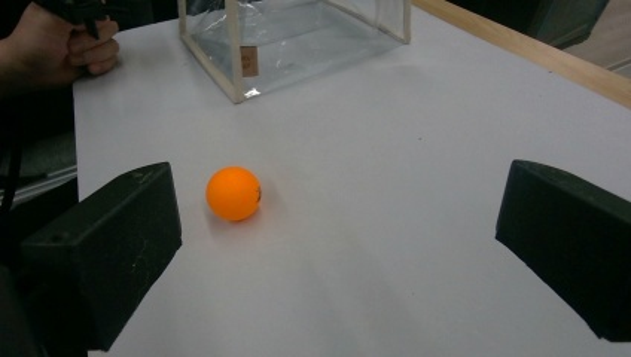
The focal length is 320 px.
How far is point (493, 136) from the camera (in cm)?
30.2
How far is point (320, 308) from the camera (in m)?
0.202
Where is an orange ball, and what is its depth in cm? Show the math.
Position in the image: (232, 188)
Edge pixels: (206, 194), (259, 194)
Span in the image = 259 − 206 = 53 px
Physical span ≈ 3.8 cm
Depth = focal length × physical span / span in the image = 320 × 3.8 / 53 = 22.9 cm
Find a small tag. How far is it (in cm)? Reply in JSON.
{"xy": [249, 49], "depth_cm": 33.0}
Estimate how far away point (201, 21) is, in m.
0.473
